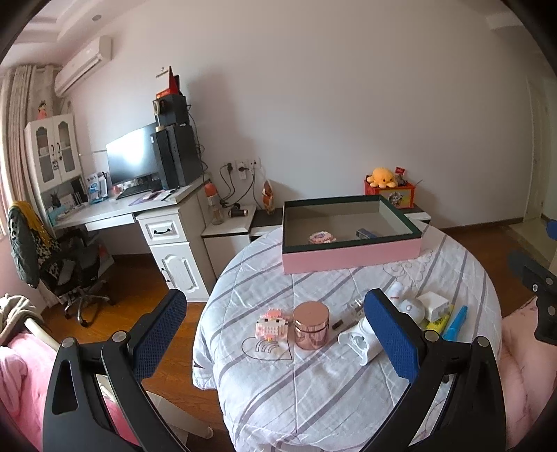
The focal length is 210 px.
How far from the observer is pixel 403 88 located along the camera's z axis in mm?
1078

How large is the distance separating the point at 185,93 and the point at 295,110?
78.1 centimetres

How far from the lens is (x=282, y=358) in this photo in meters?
0.234

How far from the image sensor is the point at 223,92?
119.9 centimetres

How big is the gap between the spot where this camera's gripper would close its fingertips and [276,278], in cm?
25.9

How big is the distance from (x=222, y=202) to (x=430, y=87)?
6.137 feet

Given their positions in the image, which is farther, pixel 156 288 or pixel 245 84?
pixel 156 288

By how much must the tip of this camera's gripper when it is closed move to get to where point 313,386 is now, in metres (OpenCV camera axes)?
(0.046, 0.144, 0.061)

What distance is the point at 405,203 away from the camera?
124.6cm

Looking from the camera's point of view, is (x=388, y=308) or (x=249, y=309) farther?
(x=249, y=309)

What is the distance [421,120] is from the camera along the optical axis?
1161mm

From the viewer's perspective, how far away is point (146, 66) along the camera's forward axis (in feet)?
3.555

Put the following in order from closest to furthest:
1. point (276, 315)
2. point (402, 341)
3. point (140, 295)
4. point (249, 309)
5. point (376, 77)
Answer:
point (402, 341) < point (276, 315) < point (249, 309) < point (376, 77) < point (140, 295)

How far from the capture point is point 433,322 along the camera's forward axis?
0.215 meters

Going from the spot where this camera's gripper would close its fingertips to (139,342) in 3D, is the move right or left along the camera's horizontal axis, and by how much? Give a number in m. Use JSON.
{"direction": "left", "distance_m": 0.050}

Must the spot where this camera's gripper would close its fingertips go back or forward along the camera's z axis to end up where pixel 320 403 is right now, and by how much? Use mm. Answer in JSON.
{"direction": "forward", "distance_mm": 40}

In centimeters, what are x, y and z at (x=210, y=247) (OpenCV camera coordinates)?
(-38.2, 11.7, 128.0)

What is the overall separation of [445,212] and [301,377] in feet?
6.490

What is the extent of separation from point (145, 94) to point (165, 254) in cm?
123.3

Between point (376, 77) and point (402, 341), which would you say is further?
point (376, 77)

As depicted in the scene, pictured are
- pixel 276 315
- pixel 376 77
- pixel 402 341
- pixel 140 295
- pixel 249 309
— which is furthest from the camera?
pixel 140 295

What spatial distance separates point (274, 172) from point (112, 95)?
62.96 inches

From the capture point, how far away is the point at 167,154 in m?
1.071

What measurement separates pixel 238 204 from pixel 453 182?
71.21 inches

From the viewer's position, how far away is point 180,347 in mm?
996

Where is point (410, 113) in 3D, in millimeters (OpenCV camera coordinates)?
(996, -837, 1154)

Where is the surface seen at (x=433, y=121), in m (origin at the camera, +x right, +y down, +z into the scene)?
(1.234, -0.822, 1.146)
